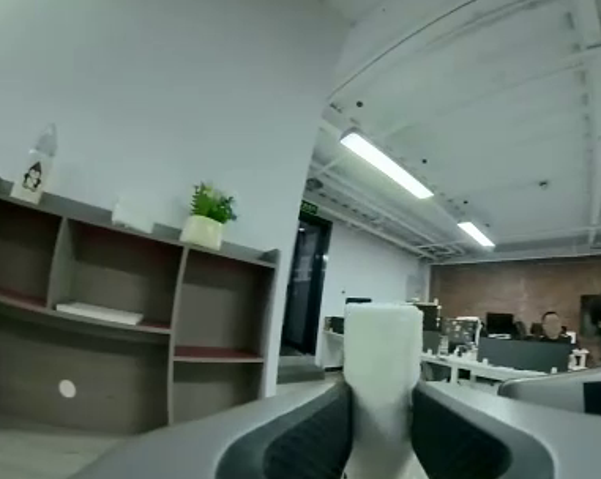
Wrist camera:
Of the point at (423, 150) and the point at (556, 356), which has the smaller depth?
Answer:
The point at (556, 356)
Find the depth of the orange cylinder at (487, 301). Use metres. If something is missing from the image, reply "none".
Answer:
none
Is there a small white cylinder in view?
Answer:
Yes
